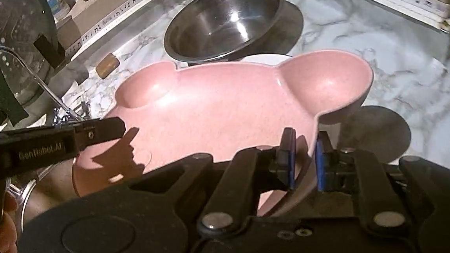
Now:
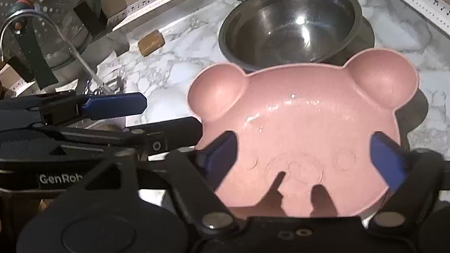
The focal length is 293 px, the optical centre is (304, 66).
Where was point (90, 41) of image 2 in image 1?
[52, 74]
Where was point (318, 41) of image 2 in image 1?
[252, 31]
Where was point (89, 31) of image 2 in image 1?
[50, 63]
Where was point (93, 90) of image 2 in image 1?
[61, 117]
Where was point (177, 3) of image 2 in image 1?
[125, 25]
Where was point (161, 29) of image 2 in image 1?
[115, 51]
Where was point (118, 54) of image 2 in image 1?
[79, 83]
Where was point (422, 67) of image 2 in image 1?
[350, 32]
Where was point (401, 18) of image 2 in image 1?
out of view
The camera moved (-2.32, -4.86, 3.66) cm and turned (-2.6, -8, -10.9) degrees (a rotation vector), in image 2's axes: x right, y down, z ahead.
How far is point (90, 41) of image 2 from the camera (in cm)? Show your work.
Same point in image 1: (52, 74)
Lens distortion: too large to triangulate
Estimated depth ≈ 46.9 cm
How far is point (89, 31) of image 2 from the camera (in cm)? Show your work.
Same point in image 1: (50, 63)
Lens distortion: too large to triangulate
Estimated depth ≈ 43.5 cm
